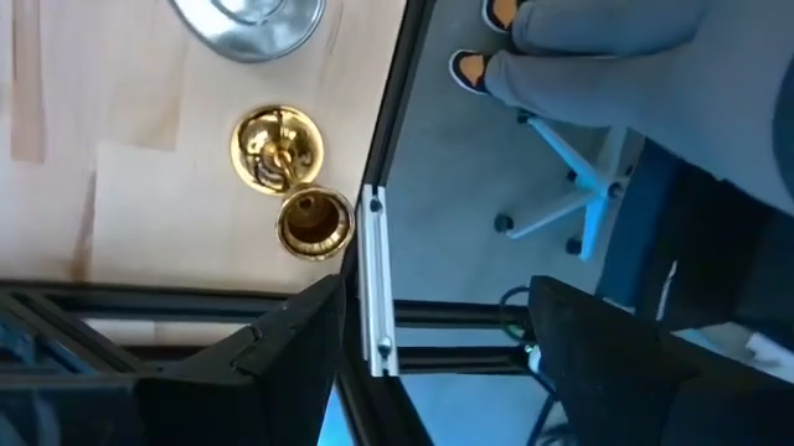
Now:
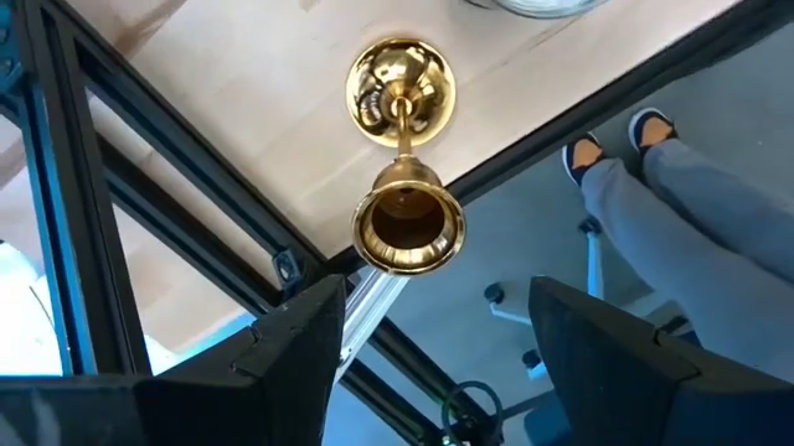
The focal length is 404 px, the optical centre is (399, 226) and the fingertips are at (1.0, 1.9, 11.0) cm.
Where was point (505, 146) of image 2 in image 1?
[376, 119]
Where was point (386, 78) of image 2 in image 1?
[258, 148]
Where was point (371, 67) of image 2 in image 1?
[243, 149]
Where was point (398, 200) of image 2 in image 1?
[305, 216]
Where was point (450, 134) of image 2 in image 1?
[332, 147]
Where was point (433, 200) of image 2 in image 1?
[319, 195]
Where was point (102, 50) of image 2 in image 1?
[68, 288]
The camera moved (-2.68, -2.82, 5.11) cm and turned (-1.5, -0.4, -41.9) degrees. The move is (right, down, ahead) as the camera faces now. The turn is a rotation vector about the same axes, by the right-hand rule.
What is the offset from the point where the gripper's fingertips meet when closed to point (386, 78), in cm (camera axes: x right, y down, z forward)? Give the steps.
Match in image 1: (258, 148)
Lens distortion: small
Without the rotation = (258, 148) rotated by (1.5, 0.4, 41.9) degrees = (352, 64)
Parallax in x = 352 − 386 = -34 px
Pixels from centre = 352 − 399 = -47 px
Depth = (focal length × move right − pixels from centre × move ahead) ÷ parallax = (404 × (-2.68) − (-47) × 5.11) ÷ (-34) = (-1082.72 − (-240.17)) ÷ (-34) = -842.55 ÷ (-34) = 24.8 cm
Right of the camera = (x − centre x) × depth ÷ focal length = (386 − 399) × 24.8 ÷ 404 = -0.8 cm
Down from the camera = (y − centre y) × depth ÷ focal length = (78 − 226) × 24.8 ÷ 404 = -9.1 cm
From the fingertips = (right, down, depth) − fingertips = (-0.8, -9.1, 24.8) − (1.0, 1.9, 11.0) = (-1.8, -11.0, 13.8) cm
Between the fingers? no
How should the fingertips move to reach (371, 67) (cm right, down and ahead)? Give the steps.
Match in image 1: (243, 149)
Lens distortion: small
Without the rotation = (243, 149) rotated by (1.5, 0.4, 41.9) degrees = (340, 55)
Parallax in x = 340 − 371 = -31 px
Pixels from centre = 340 − 399 = -59 px
Depth = (focal length × move right − pixels from centre × move ahead) ÷ parallax = (404 × (-2.68) − (-59) × 5.11) ÷ (-31) = (-1082.72 − (-301.49)) ÷ (-31) = -781.23 ÷ (-31) = 25.2 cm
Right of the camera = (x − centre x) × depth ÷ focal length = (371 − 399) × 25.2 ÷ 404 = -1.7 cm
Down from the camera = (y − centre y) × depth ÷ focal length = (67 − 226) × 25.2 ÷ 404 = -9.9 cm
From the fingertips = (right, down, depth) − fingertips = (-1.7, -9.9, 25.2) − (1.0, 1.9, 11.0) = (-2.7, -11.8, 14.2) cm
Between the fingers? no
